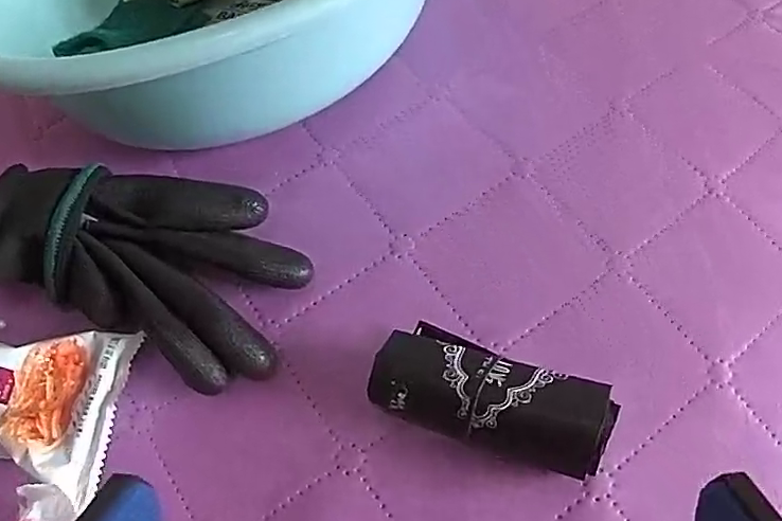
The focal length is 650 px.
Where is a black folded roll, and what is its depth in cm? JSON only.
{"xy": [499, 405], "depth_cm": 19.8}
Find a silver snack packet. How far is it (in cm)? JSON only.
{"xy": [1, 394], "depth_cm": 21.0}
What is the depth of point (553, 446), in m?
0.196
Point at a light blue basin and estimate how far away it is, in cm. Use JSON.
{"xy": [192, 108], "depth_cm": 23.2}
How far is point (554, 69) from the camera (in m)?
0.297
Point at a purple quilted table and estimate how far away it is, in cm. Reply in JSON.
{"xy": [658, 193], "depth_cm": 26.1}
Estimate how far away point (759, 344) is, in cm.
22.8
